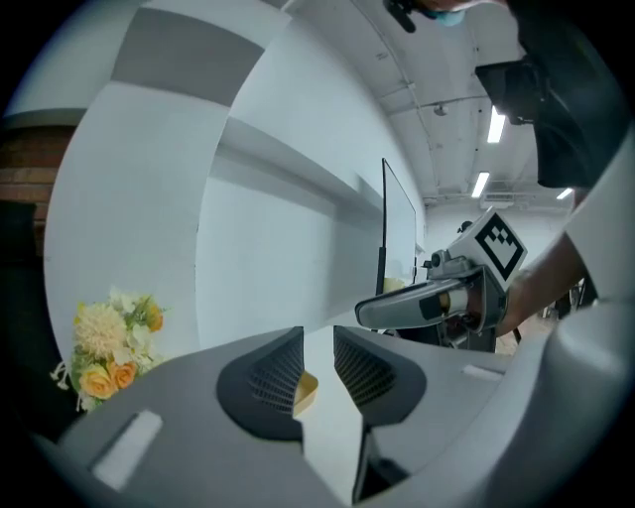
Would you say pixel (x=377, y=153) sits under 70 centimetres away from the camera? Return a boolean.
false
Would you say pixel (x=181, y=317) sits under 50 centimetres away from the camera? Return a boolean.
true
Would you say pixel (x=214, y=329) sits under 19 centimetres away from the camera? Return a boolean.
false
